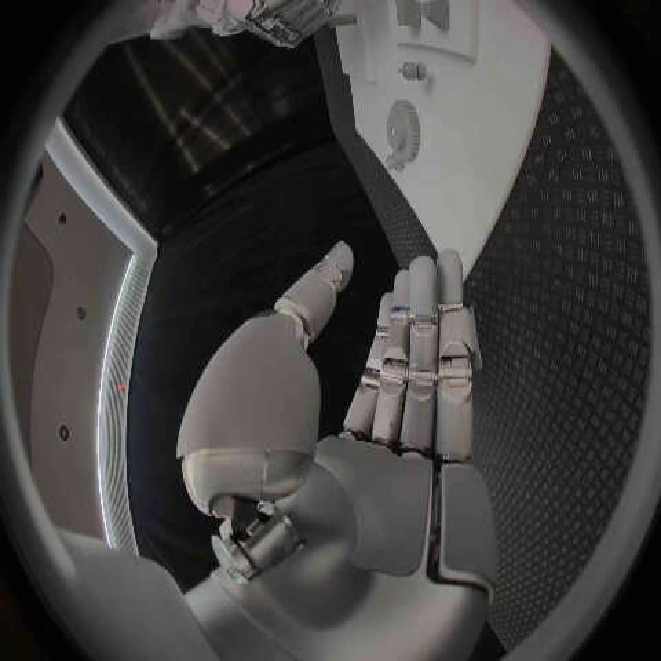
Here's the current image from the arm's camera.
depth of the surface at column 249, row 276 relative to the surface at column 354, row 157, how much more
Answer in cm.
51.9 centimetres

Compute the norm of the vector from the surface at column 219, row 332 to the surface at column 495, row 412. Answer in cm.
103.0 centimetres

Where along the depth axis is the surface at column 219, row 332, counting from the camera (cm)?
85.5 centimetres

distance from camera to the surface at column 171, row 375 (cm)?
83.8 centimetres

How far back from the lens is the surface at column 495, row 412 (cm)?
14.4 centimetres

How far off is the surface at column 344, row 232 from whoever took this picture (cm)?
89.2 centimetres

